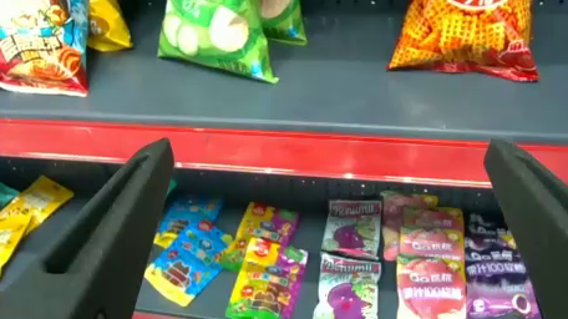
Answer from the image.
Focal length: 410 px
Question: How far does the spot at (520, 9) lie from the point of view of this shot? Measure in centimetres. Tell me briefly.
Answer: Around 38.6 centimetres.

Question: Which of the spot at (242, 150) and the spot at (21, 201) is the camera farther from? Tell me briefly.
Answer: The spot at (21, 201), by depth.

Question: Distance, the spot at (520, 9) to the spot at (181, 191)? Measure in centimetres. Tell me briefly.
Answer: roughly 69.4 centimetres

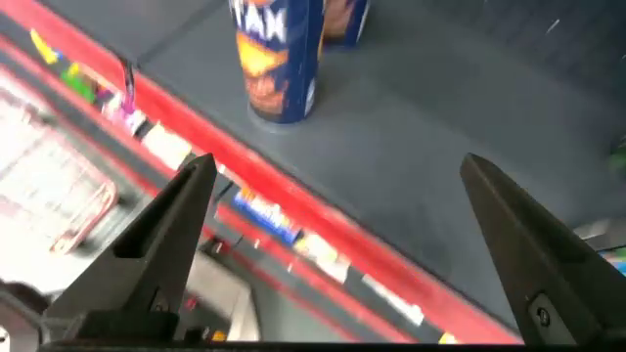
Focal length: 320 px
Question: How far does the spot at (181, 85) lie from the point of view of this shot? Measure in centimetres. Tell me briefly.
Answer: Around 32.5 centimetres.

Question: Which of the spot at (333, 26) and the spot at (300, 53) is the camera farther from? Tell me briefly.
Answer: The spot at (333, 26), by depth.

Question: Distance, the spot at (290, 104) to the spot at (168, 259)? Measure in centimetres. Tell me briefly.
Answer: roughly 20.9 centimetres

